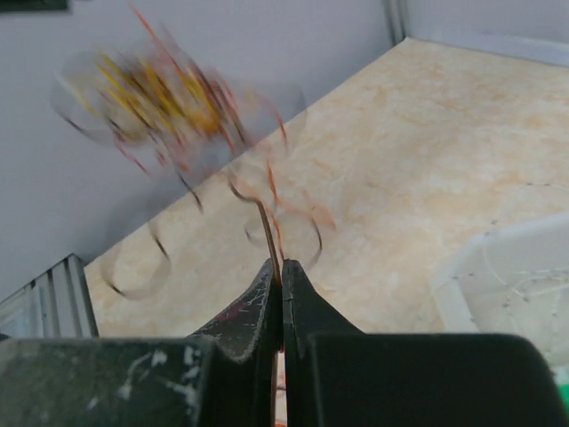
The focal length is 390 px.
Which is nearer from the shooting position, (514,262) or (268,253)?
(514,262)

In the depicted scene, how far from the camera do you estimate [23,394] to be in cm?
3.1

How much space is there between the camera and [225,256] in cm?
50.7

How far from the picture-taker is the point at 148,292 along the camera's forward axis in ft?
1.689

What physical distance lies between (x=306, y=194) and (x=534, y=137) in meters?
0.288

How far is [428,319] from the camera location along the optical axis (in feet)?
1.148

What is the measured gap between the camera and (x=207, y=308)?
1.505 ft

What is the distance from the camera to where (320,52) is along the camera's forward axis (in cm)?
70.3

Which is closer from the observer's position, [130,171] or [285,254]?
[285,254]

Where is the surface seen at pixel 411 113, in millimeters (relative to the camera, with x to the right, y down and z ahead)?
(188, -148, 564)

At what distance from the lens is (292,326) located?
84mm

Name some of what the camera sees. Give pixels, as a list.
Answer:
- thin brown strand (268,233)

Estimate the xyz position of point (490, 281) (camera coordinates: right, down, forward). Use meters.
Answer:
(0.177, 0.058, 0.323)

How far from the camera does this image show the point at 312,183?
0.538 metres

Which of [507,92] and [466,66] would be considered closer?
[507,92]

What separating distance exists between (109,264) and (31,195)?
15.2 cm

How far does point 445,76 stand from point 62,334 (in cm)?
67.0

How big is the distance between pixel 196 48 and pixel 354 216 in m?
0.362
